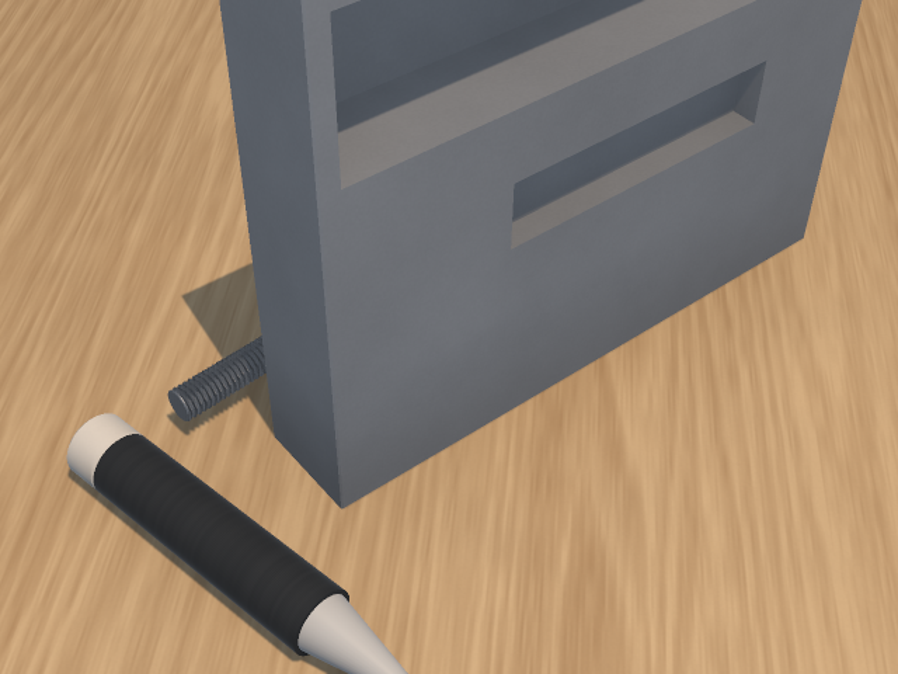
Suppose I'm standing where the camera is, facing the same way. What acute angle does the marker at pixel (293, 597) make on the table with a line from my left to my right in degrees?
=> 41 deg
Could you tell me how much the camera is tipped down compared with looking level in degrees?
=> 44 deg
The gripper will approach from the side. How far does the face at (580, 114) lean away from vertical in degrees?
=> 0 deg
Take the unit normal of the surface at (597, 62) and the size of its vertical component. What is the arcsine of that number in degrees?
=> 90 deg
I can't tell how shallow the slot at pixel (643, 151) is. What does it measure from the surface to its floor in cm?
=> 0.8 cm
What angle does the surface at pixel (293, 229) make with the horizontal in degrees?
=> 90 deg
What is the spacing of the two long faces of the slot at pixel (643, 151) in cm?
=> 2.0 cm
